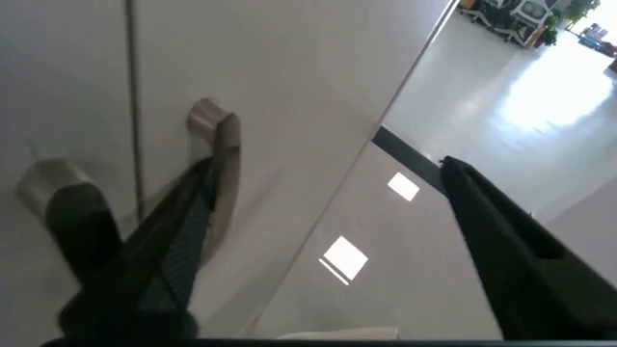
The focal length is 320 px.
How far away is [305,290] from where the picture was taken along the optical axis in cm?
101.5
